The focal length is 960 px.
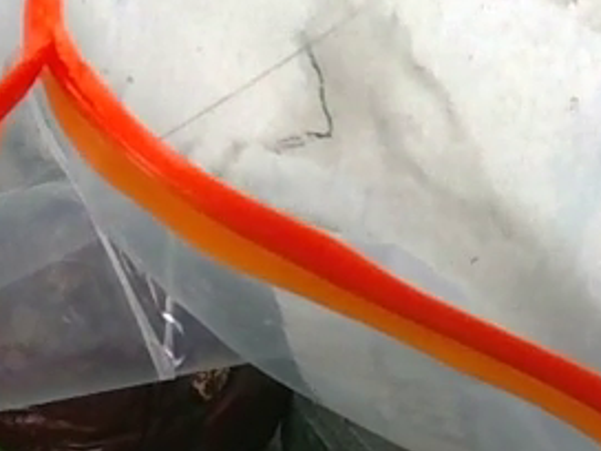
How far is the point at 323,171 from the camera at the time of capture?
0.510 feet

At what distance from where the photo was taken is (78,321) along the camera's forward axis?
14.3 centimetres

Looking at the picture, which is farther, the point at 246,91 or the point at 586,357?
the point at 246,91

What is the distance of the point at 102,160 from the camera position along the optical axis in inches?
5.79

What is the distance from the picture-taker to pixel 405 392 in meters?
0.142

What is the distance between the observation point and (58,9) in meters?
0.180

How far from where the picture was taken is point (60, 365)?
0.141m

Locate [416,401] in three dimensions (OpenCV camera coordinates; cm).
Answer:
(1.6, 2.5, 14.1)

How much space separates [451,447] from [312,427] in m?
0.022

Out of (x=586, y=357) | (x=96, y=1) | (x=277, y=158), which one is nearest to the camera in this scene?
(x=586, y=357)

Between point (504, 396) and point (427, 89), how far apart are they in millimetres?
46

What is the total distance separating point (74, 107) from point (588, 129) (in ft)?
0.248

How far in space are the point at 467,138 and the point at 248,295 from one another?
0.039 m

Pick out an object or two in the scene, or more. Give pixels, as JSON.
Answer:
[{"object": "thin orange zip strip", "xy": [348, 279]}]

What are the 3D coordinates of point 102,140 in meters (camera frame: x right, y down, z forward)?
(-0.031, -0.013, 0.146)

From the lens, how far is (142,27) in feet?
0.579

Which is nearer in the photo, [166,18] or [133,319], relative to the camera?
[133,319]

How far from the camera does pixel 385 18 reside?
15.1cm
